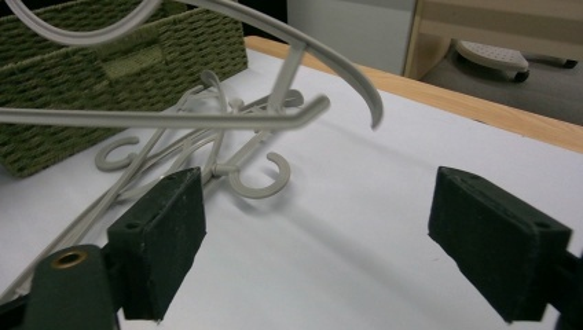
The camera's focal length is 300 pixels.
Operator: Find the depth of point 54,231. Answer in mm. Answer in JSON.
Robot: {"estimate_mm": 301}
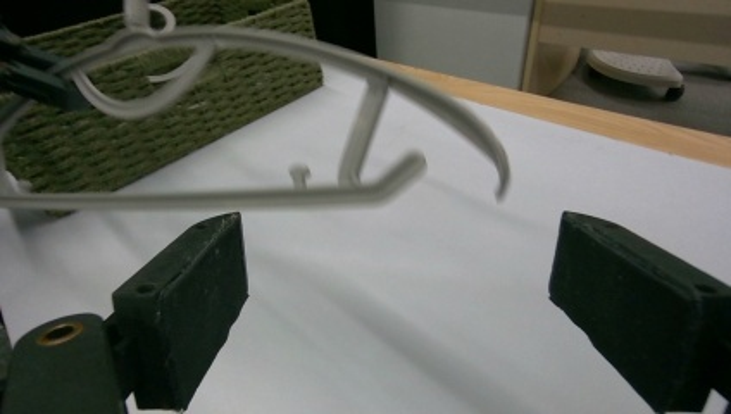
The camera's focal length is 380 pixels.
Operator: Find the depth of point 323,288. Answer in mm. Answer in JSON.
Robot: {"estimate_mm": 281}
